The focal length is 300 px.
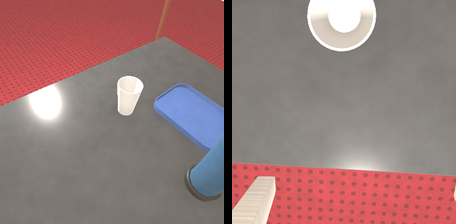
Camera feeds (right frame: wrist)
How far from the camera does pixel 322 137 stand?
0.49 meters

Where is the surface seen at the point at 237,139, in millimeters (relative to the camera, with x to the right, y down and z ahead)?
(-179, 46, 495)

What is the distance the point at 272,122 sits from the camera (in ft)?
1.59

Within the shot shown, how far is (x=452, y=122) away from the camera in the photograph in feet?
1.56

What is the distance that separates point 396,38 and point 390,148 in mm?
177

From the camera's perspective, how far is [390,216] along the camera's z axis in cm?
163.5

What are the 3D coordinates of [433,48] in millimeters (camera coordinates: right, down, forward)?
(131, -93, 439)

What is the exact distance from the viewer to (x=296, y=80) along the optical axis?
46.0 centimetres

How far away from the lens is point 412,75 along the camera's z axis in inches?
17.83

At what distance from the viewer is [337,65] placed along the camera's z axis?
1.481 feet

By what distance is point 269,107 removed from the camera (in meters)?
0.48

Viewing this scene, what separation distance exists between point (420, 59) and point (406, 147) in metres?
0.14

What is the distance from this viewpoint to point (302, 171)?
1564 mm

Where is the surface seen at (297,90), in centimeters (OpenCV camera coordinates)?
(-7.2, -3.4, 46.5)
